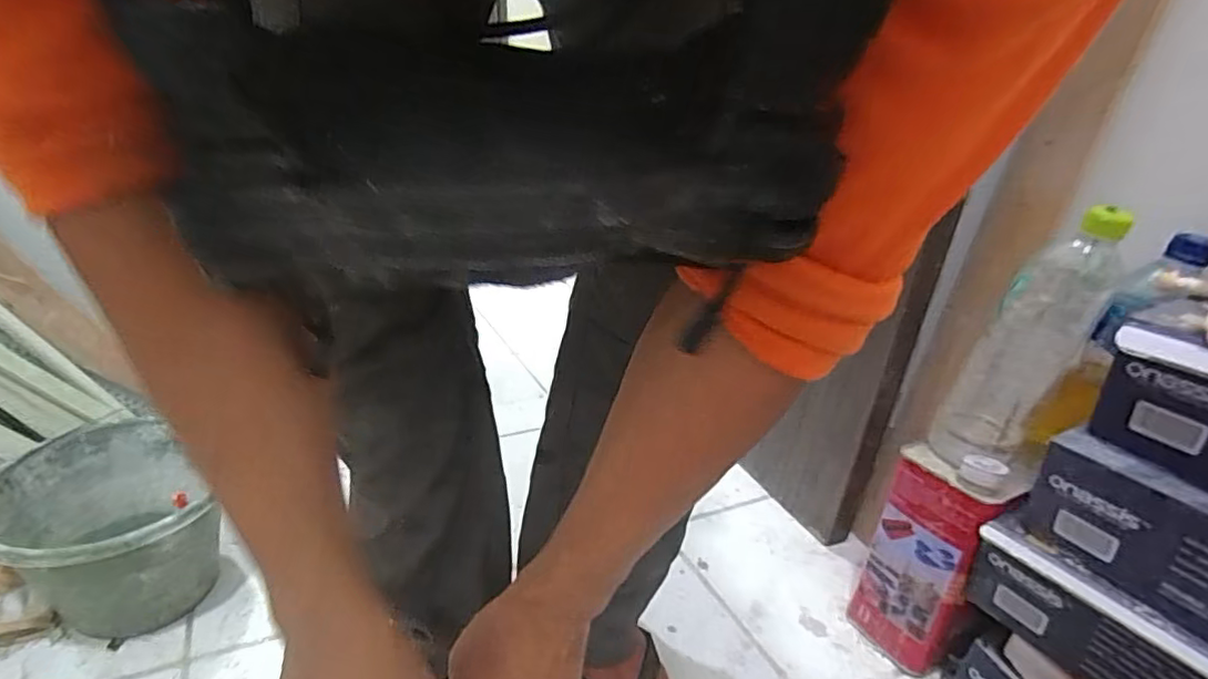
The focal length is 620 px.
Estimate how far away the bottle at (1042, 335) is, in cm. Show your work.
Edges: (1097, 205), (967, 490)
Physical size ~ 29.1 cm
Size in the image = sqrt((1097 - 967)**2 + (490 - 205)**2) = 313 px
Distance = focal length * physical size / size in the image = 620 * 29.1 / 313 = 57.6 cm
